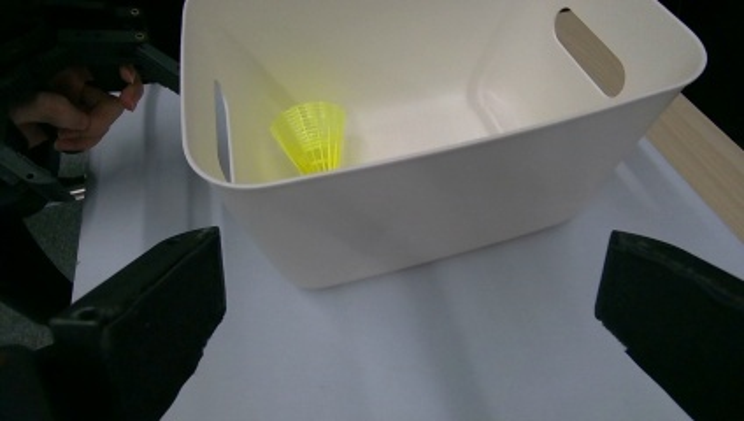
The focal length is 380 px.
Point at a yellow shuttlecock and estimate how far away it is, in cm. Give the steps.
Position in the image: (307, 127)
Edge pixels: (276, 137), (343, 137)
Size in pixels = 343 − 276 = 67 px
Physical size ≈ 5.4 cm
Depth = focal length × physical size / size in pixels = 380 × 5.4 / 67 = 30.6 cm
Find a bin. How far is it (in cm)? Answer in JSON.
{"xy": [530, 148], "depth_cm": 17.9}
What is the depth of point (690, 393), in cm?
6.8
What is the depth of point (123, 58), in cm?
25.5
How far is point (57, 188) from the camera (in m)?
0.202
